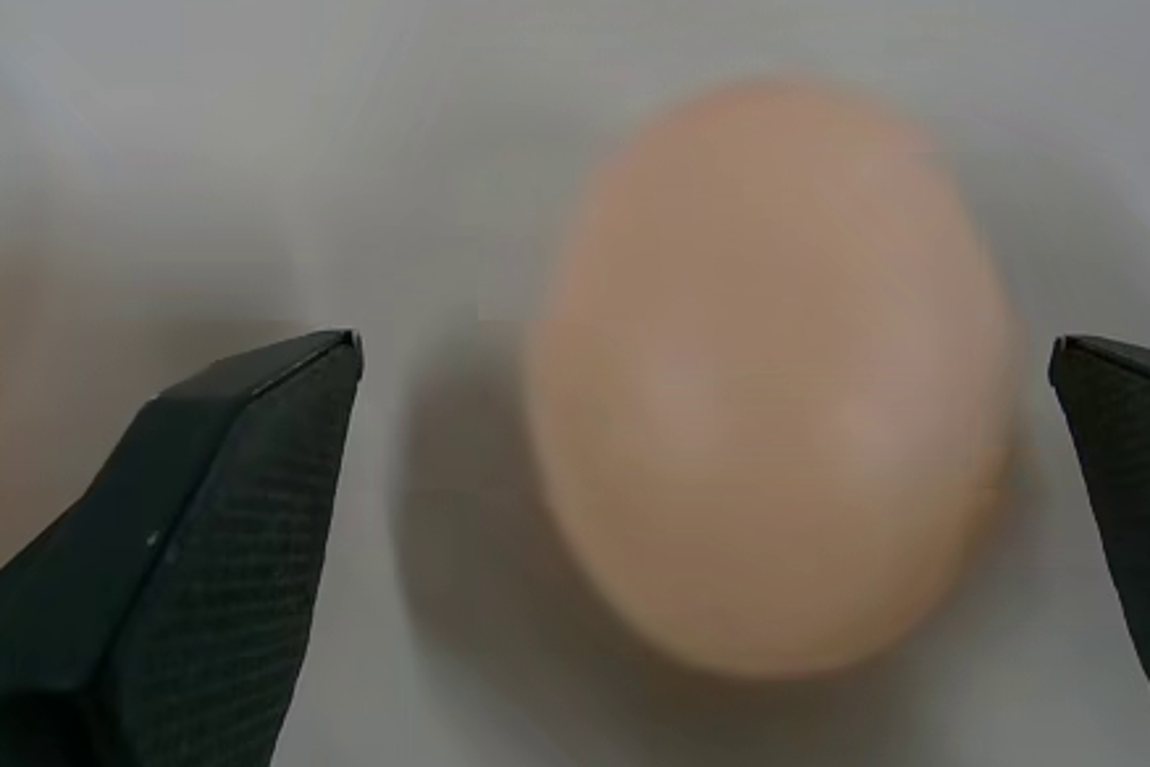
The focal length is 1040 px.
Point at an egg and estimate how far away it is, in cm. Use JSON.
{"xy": [770, 350], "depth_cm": 8.9}
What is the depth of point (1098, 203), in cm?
11.1
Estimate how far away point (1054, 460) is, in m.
0.096
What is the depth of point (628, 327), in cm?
9.1
